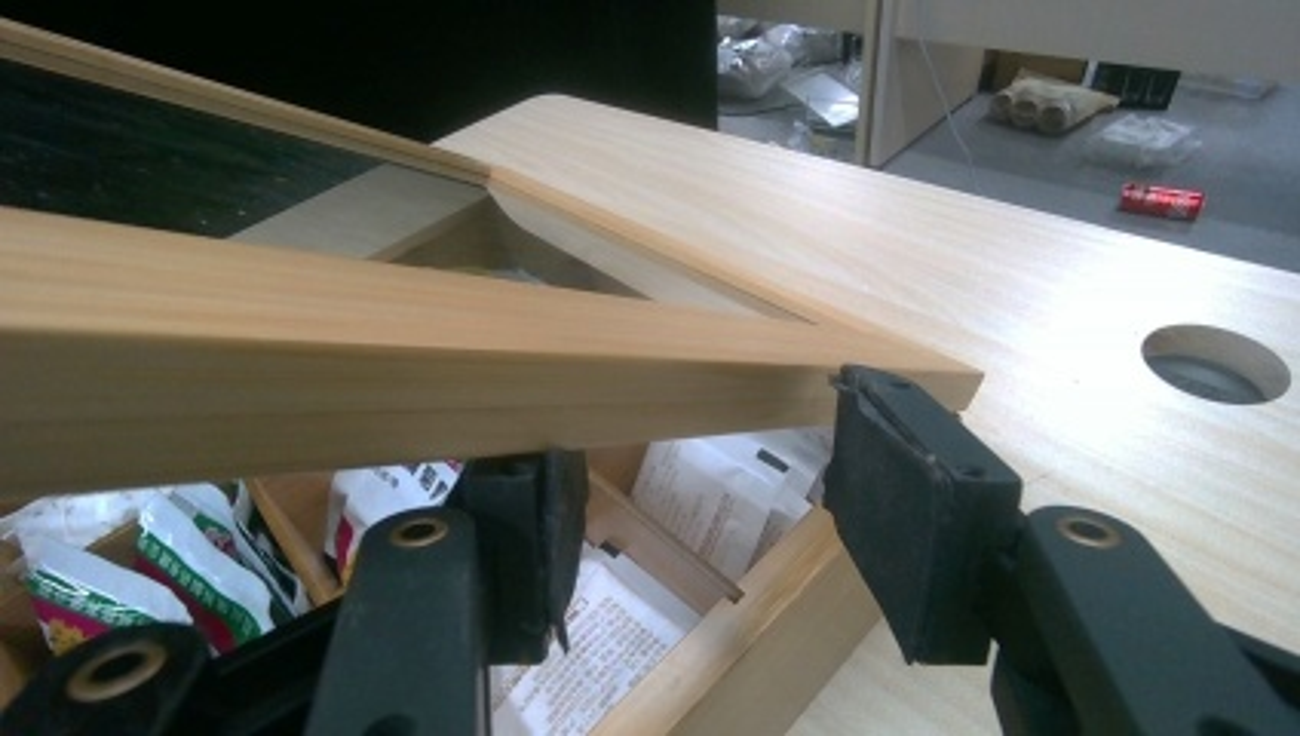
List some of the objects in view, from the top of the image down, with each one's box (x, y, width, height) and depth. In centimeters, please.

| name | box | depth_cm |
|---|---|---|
| clear plastic bag | [763, 25, 80, 39] | 208.3 |
| clear plastic bag | [717, 40, 77, 58] | 201.3 |
| clear plastic bag | [1085, 113, 114, 56] | 148.0 |
| red soda can | [1119, 184, 86, 37] | 135.0 |
| green white snack packet | [138, 497, 135, 156] | 17.1 |
| green white snack packet | [21, 537, 172, 116] | 17.2 |

